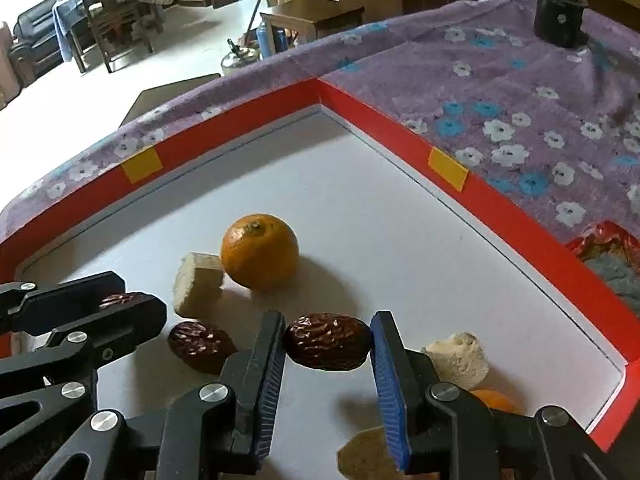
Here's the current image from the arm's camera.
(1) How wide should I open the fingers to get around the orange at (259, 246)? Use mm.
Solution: 33 mm.
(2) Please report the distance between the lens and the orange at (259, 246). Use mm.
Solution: 147 mm.
